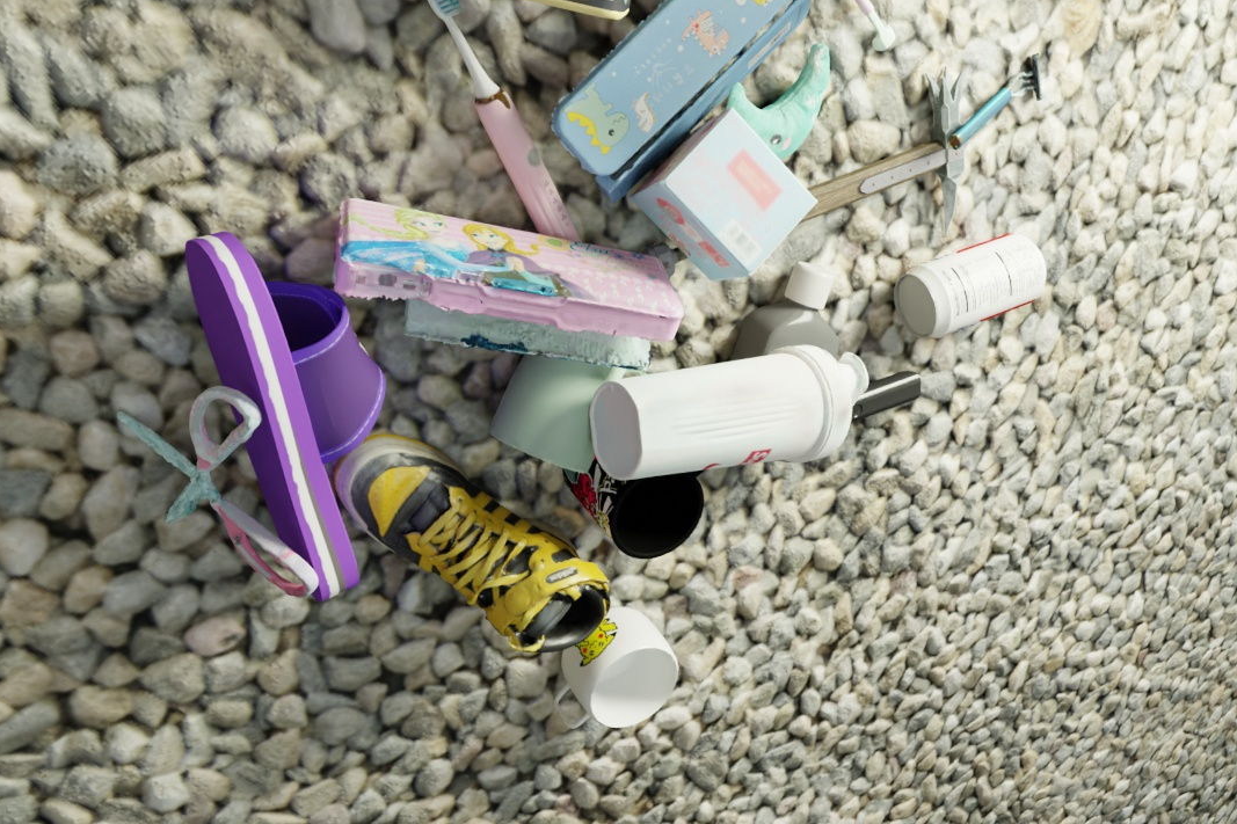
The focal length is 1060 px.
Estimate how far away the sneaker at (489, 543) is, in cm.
81.0
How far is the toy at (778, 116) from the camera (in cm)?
82.0
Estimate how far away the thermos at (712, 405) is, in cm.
82.1
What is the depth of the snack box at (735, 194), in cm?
78.2
